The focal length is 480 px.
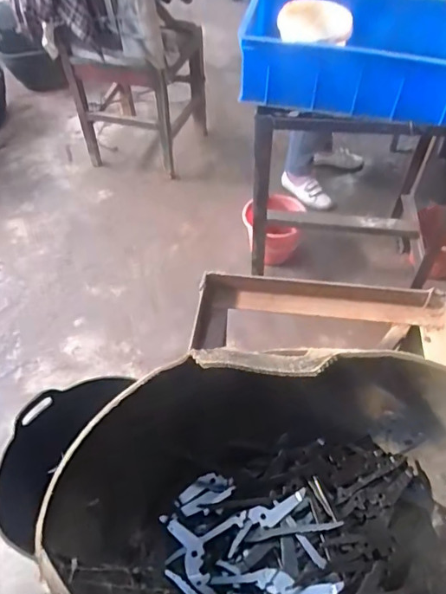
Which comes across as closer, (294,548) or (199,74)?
(294,548)

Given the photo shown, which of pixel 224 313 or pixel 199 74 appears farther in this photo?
pixel 199 74

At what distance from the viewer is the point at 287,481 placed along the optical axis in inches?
20.17

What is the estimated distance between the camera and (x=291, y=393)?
537 mm

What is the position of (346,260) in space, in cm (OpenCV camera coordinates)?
(42.5, -12.6, 164.0)

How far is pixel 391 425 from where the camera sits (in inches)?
20.91

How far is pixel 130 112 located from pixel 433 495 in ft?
7.26

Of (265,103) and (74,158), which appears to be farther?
(74,158)

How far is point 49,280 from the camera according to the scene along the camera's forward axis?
1.75 metres

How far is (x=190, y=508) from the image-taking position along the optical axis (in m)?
0.53

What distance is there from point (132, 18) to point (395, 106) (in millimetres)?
1019

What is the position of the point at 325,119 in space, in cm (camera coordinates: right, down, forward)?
(23.7, -41.2, 111.5)

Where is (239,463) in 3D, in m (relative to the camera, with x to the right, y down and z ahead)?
(0.019, 0.189, 0.547)

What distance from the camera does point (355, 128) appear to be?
1.14 meters

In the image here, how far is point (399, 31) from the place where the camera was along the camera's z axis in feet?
3.88

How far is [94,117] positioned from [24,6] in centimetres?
51.5

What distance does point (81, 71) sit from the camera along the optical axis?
80.94 inches

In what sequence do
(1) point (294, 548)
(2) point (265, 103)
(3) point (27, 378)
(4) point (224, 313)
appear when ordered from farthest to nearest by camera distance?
1. (3) point (27, 378)
2. (2) point (265, 103)
3. (4) point (224, 313)
4. (1) point (294, 548)

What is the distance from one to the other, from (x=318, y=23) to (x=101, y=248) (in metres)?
1.09

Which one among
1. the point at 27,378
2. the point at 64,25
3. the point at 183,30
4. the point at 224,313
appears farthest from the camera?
the point at 183,30

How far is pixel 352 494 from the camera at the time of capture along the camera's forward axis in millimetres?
504

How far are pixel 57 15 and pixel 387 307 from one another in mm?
1434

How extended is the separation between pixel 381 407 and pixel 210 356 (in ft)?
0.67
